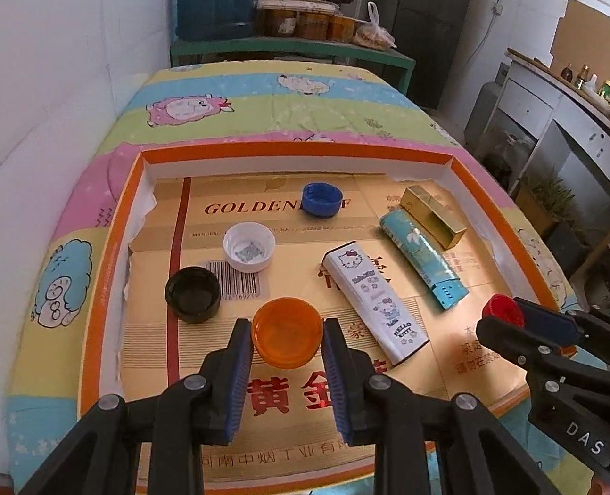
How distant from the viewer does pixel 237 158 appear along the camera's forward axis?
0.225 metres

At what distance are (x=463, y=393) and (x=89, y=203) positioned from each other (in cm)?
27.8

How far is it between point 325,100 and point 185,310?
37.3cm

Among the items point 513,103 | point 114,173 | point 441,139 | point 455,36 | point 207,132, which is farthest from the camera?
point 455,36

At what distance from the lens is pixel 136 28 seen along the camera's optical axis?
0.345 metres

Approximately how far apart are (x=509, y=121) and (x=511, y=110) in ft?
0.278

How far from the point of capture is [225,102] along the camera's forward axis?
0.352m

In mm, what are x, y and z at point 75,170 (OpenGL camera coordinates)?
(-233, 81, -220)

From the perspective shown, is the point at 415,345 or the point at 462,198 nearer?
the point at 415,345

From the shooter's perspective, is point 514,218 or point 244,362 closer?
point 244,362

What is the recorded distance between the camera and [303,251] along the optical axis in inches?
7.33

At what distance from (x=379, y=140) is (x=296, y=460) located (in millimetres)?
328

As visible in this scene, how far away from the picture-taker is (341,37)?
2.605ft

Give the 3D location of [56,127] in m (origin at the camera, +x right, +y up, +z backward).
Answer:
(-0.228, 0.114, -0.176)

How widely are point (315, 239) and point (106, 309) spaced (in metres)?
0.137

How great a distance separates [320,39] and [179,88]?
0.643m

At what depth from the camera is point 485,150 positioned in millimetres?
1263

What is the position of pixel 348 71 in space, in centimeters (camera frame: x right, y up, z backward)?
(10.0, 38.5, -54.8)

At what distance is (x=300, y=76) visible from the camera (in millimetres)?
468

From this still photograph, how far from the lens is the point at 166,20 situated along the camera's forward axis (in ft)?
1.790

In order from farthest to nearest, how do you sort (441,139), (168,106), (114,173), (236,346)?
(441,139) → (168,106) → (114,173) → (236,346)

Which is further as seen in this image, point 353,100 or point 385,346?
point 353,100

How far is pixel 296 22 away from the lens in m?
0.731
